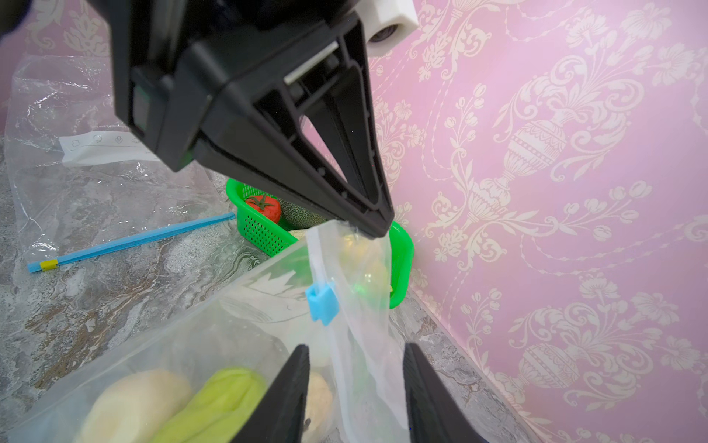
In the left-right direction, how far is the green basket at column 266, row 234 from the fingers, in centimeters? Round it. 16 cm to the left
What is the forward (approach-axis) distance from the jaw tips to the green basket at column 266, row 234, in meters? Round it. Roughly 0.32 m
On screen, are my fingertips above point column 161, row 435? Yes
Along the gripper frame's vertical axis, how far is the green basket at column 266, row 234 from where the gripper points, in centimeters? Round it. 13 cm down
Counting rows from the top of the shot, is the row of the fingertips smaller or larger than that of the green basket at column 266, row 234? Larger
